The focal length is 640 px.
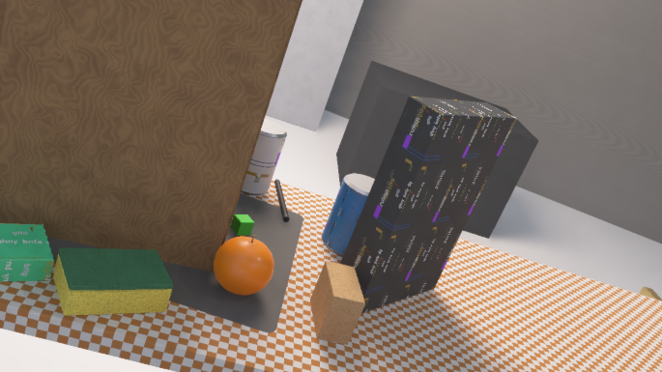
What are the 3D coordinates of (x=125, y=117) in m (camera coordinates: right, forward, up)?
(-0.223, 0.698, 0.074)

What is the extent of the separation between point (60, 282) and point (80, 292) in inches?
1.53

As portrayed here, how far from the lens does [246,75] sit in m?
0.697

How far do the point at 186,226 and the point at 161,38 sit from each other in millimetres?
222

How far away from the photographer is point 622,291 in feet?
4.019

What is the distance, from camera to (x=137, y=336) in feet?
2.106

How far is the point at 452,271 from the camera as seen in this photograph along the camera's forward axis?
1.041 metres

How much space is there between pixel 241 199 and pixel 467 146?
1.260 ft

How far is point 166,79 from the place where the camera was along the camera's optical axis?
68.7cm

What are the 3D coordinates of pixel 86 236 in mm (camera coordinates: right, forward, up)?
(-286, 750, -59)

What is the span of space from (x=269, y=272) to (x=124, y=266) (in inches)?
6.53

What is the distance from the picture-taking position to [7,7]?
635 mm

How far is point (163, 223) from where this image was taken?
29.82 inches

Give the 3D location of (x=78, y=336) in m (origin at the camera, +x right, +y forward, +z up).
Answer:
(-0.251, 0.635, -0.150)

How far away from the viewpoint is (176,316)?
2.270ft

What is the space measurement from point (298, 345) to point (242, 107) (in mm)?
274

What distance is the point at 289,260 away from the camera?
0.887 meters

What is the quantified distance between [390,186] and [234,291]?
0.730ft
